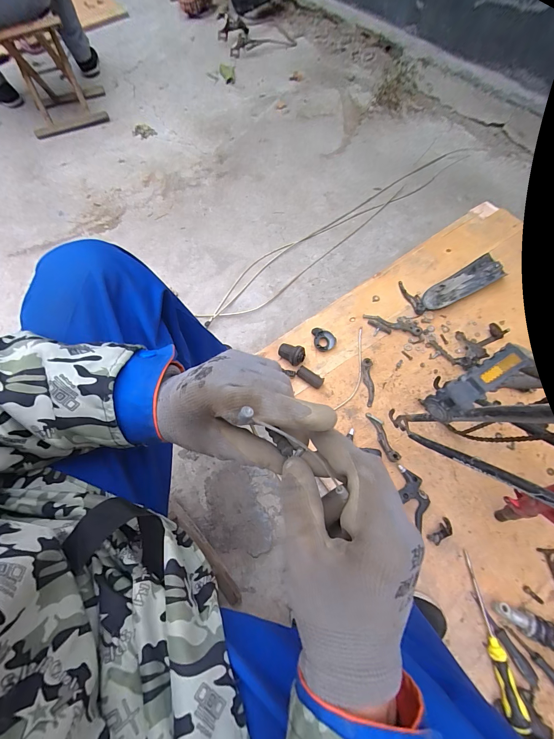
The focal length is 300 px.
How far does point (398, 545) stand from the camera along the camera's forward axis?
16.5cm

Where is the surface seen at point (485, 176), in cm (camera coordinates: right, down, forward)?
(74.7, -69.1, 107.5)

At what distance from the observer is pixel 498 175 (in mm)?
1069

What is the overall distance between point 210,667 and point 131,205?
122.1 centimetres

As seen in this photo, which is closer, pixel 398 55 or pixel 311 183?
pixel 311 183

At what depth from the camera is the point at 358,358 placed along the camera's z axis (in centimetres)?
78.6

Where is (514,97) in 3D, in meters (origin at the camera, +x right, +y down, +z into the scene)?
(0.933, -1.067, 1.176)

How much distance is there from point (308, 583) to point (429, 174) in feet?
4.454

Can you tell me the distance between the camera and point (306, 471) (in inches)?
8.37

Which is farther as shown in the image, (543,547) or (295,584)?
(543,547)

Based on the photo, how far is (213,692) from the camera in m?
0.226

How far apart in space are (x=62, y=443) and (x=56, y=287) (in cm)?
17.5

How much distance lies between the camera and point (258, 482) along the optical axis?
68.9 centimetres

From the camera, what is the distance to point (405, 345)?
0.795 metres

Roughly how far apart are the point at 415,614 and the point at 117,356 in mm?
517

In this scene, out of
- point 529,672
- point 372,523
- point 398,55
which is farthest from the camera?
point 398,55

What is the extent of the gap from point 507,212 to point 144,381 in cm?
125.9

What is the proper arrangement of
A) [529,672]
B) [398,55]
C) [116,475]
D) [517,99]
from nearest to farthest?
1. [116,475]
2. [529,672]
3. [517,99]
4. [398,55]

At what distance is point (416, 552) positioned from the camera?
6.84 inches

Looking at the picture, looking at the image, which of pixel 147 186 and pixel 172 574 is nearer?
pixel 172 574

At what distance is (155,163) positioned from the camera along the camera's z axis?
114.8 cm

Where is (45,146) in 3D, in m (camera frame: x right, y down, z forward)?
(-0.905, -0.870, 1.171)

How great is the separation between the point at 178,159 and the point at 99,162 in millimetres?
301
